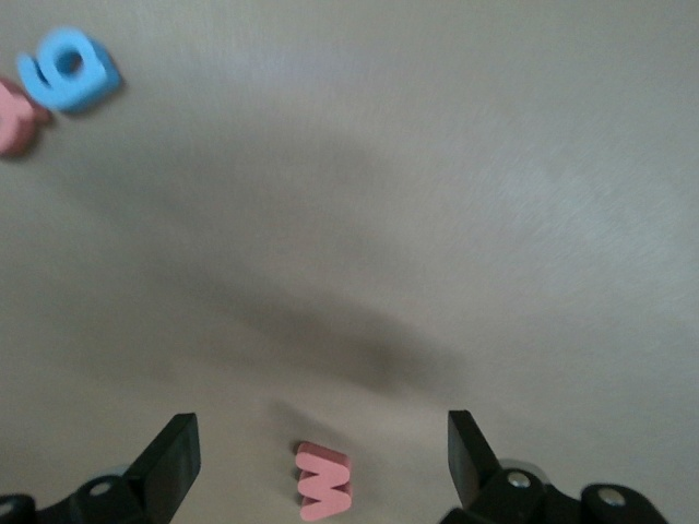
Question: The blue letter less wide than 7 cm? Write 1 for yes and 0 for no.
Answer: 1

